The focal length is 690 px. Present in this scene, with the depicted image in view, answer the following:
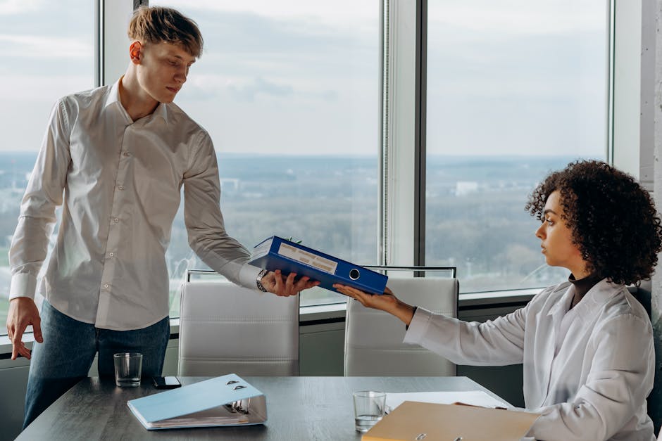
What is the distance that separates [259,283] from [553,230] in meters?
0.92

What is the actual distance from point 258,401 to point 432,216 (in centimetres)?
237

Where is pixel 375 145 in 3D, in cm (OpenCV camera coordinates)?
(24, -41, 372)

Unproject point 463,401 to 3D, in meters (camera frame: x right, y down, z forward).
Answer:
(0.35, 0.47, 1.79)

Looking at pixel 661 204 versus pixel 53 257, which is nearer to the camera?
pixel 53 257

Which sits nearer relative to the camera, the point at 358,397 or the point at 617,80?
the point at 358,397

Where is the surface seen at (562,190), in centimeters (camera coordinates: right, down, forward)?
(59, -8, 176)

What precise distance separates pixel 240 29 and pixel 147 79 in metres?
1.37

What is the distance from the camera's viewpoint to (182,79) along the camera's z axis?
212cm

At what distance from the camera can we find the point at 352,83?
3633 mm

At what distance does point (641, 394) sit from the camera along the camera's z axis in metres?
1.49

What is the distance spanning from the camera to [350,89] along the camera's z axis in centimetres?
363

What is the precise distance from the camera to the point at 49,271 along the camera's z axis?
2.05m

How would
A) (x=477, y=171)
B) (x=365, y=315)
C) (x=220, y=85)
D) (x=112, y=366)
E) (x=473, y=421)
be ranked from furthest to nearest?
(x=477, y=171), (x=220, y=85), (x=365, y=315), (x=112, y=366), (x=473, y=421)

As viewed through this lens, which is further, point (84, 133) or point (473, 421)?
point (84, 133)

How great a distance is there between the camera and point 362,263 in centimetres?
374

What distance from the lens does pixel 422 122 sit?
371cm

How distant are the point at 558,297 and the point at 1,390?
2.17 m

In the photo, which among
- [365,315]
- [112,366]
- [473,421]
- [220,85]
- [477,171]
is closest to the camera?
[473,421]

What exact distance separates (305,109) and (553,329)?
209 cm

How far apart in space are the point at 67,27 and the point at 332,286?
1850 millimetres

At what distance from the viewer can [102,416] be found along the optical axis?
1597 millimetres

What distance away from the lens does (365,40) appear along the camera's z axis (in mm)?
3633
